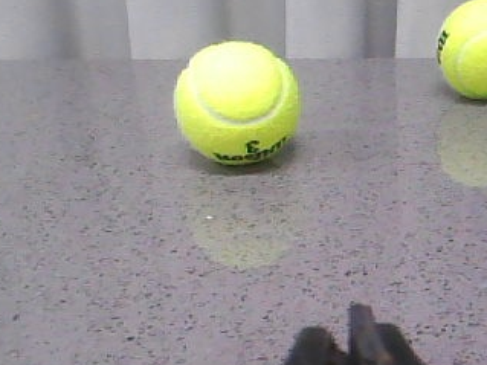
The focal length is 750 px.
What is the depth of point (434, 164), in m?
0.42
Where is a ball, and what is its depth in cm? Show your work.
Position in the image: (237, 93)
Edge pixels: (174, 103), (299, 103)
Apparent span = 299 − 174 = 125 px
Actual span ≈ 6.6 cm
Depth = focal length × actual span ÷ apparent span = 750 × 6.6 ÷ 125 = 39.6 cm
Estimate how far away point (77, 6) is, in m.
0.65
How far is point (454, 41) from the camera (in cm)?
49.9
